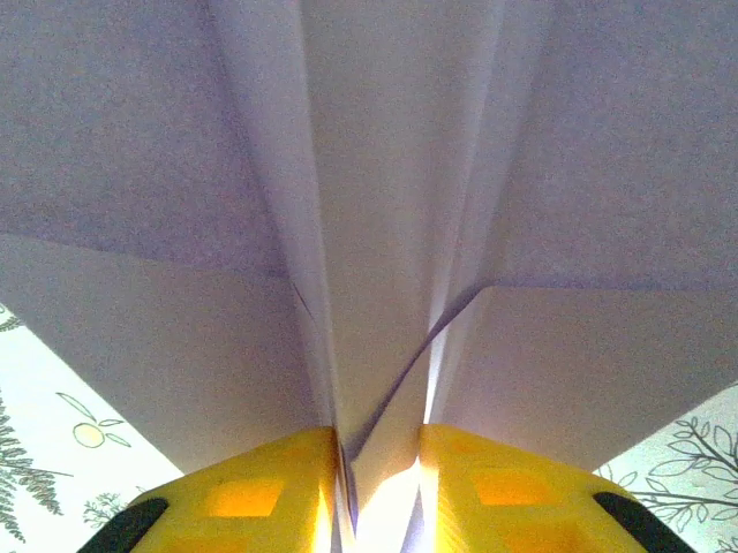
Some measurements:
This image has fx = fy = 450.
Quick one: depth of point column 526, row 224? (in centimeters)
8.6 cm
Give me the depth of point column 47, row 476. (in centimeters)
12.4 cm
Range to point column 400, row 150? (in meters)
0.084 m
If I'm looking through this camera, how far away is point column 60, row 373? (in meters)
0.112 m
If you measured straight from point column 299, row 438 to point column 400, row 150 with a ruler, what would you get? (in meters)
0.057 m
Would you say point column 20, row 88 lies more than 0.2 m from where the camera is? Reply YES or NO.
NO
